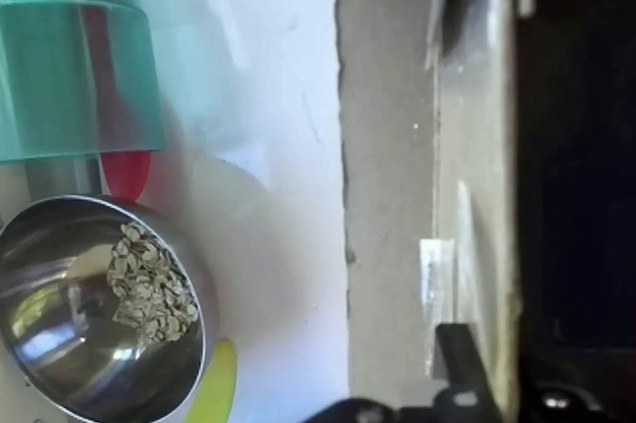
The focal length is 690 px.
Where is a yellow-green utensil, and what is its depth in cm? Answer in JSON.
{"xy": [207, 418], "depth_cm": 40.5}
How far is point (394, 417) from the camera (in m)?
0.12
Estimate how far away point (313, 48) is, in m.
0.33
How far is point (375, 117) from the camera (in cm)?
32.8
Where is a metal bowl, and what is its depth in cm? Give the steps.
Pixel: (119, 379)
Edges: (15, 217), (190, 392)
Size in the image = √((190 - 15)² + (392 - 217)²) = 247 px
Actual size ≈ 11.8 cm
Depth = focal length × actual size / size in the image = 690 × 11.8 / 247 = 33.0 cm
